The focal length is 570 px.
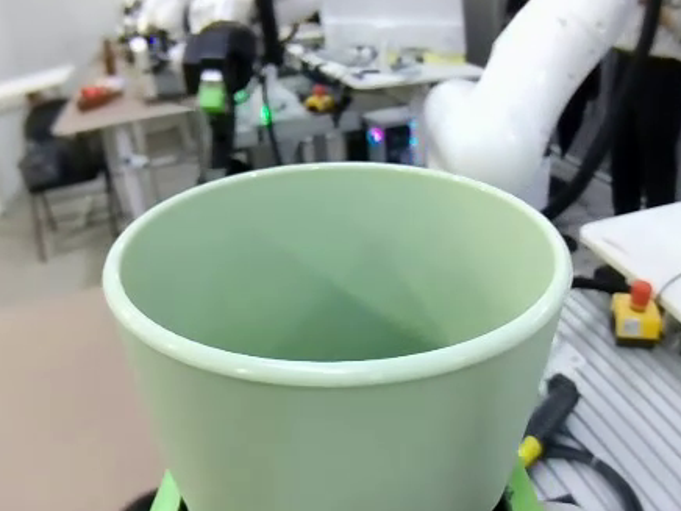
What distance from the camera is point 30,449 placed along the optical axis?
0.520 metres

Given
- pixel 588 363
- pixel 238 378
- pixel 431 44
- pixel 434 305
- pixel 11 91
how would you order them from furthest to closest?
1. pixel 11 91
2. pixel 431 44
3. pixel 588 363
4. pixel 434 305
5. pixel 238 378

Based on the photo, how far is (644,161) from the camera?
6.611ft

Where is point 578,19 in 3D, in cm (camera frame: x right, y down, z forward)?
(27.7, -27.1, 57.9)

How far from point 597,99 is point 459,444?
10.471 feet

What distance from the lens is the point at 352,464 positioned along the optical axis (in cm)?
7.1

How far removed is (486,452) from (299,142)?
6.764ft

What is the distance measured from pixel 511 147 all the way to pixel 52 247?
2784 millimetres

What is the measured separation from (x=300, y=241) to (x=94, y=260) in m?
2.784

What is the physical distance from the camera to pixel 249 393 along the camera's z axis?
6.6 centimetres

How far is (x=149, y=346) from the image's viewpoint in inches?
2.78

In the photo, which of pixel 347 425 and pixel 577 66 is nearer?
pixel 347 425

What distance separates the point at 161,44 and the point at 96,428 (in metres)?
1.699

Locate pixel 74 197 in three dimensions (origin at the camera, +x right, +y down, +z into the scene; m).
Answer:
(-1.701, -0.385, 3.372)

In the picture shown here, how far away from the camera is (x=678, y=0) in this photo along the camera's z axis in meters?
1.605

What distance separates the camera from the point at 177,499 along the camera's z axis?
10.9 centimetres

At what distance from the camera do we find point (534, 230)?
0.331 feet

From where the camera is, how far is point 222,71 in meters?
0.571

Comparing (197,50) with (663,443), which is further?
(663,443)

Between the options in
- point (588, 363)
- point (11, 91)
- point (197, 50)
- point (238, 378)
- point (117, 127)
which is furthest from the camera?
point (11, 91)

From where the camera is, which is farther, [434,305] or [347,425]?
[434,305]

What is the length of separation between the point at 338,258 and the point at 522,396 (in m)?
0.061

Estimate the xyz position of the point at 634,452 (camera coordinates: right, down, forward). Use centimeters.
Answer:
(39.7, 25.6, 65.9)
